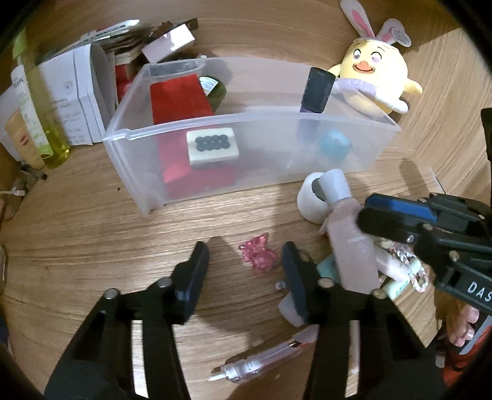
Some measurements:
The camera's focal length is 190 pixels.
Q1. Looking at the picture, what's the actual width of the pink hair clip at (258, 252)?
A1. 2.2cm

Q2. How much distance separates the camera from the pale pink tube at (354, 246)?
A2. 10.2cm

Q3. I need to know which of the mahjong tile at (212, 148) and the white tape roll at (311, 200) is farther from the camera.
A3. the white tape roll

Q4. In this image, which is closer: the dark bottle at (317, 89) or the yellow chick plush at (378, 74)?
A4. the dark bottle

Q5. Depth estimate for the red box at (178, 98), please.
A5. 15.6cm

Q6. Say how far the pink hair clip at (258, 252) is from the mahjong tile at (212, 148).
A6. 7.8cm

